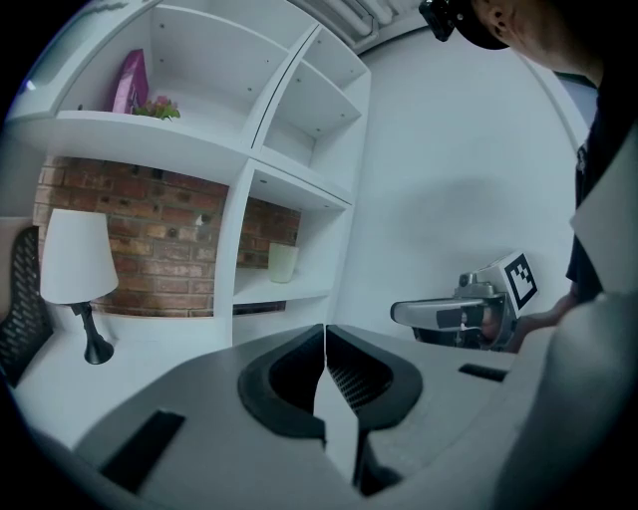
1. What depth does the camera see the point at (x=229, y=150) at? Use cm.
19.9 cm
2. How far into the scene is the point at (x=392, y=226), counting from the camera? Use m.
0.506 m
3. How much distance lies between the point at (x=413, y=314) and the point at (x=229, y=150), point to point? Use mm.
352 mm
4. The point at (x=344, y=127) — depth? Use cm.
43.8 cm
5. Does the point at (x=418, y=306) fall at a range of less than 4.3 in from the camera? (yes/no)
no
